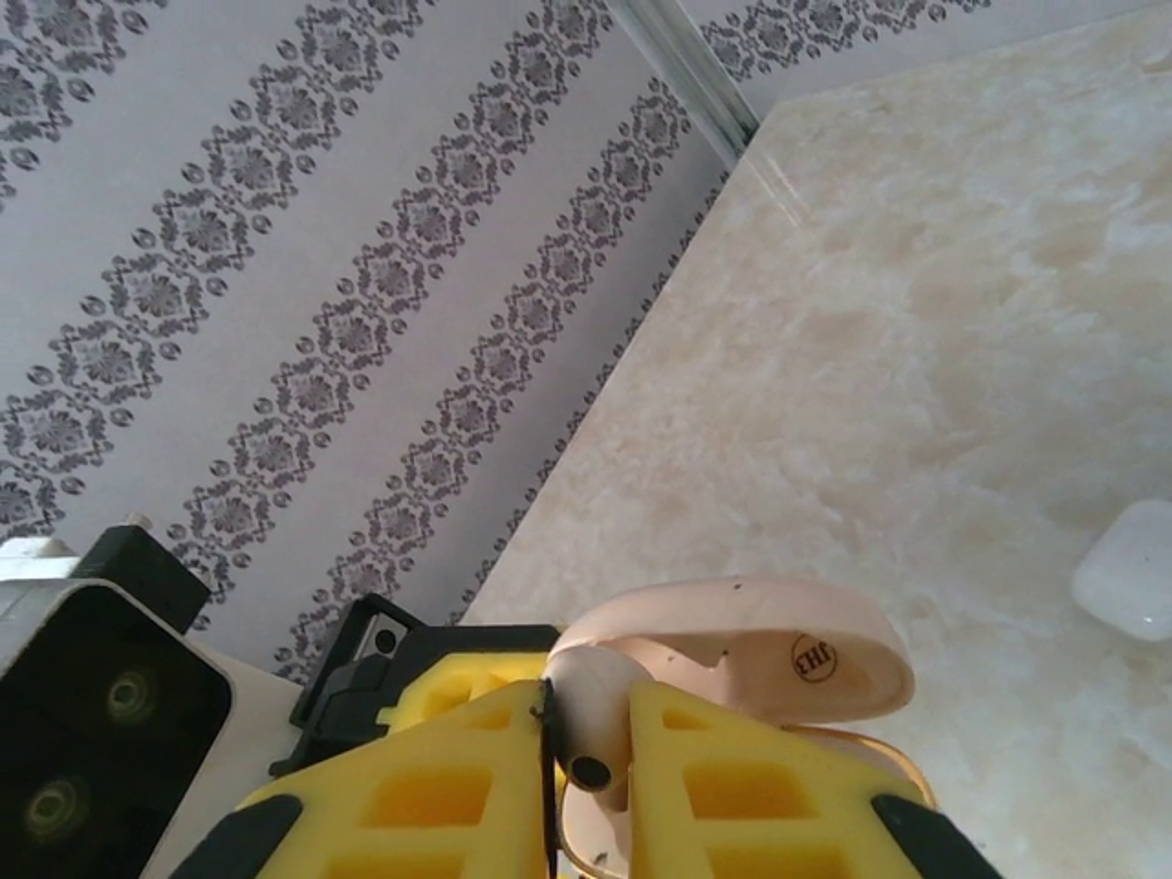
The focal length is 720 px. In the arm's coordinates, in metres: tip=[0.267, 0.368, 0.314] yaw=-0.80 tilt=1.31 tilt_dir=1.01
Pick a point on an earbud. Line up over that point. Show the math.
Earbud: pixel (597, 726)
Where the gripper would land: (591, 719)
Error right in the picture ≈ 0.002 m
Error up in the picture ≈ -0.002 m
Picture right, in the arm's axes = (cos(yaw), sin(yaw)) = (cos(-0.80), sin(-0.80)) = (0.697, -0.717)
Picture up, in the arm's axes = (-sin(yaw), cos(yaw)) = (0.717, 0.697)
Move = error right × picture right + error up × picture up = 0.002 × (0.697, -0.717) + (-0.002) × (0.717, 0.697) = (0.000, -0.003) m
Goal = tip + move = (0.267, 0.368) + (0.000, -0.003) = (0.267, 0.365) m
Length of the move = √(0.000² + (-0.003)²) = 0.003 m
Lined up already (within 0.02 m)? 0.003 < 0.02, so yes
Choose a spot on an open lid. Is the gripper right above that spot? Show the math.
Open lid: pixel (753, 641)
Where the gripper would land: (591, 719)
Error right in the picture ≈ 0.012 m
Error up in the picture ≈ 0.016 m
Picture right, in the arm's axes = (cos(yaw), sin(yaw)) = (cos(-0.80), sin(-0.80)) = (0.697, -0.717)
Picture up, in the arm's axes = (-sin(yaw), cos(yaw)) = (0.717, 0.697)
Move = error right × picture right + error up × picture up = 0.012 × (0.697, -0.717) + 0.016 × (0.717, 0.697) = (0.020, 0.003) m
Goal = tip + move = (0.267, 0.368) + (0.020, 0.003) = (0.287, 0.371) m
Length of the move = √(0.020² + 0.003²) = 0.02022 m
Lined up (within 0.02 m)? 0.02022 ≥ 0.02, so no
